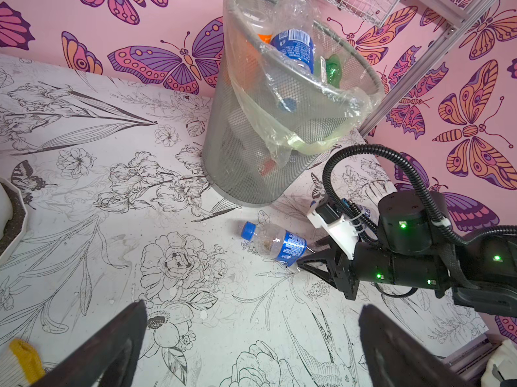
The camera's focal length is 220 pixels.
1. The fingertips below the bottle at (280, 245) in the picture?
yes
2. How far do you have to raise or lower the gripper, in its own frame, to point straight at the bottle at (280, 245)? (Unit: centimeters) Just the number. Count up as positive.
-18.2
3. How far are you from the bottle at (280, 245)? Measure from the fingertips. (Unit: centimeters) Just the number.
32.3
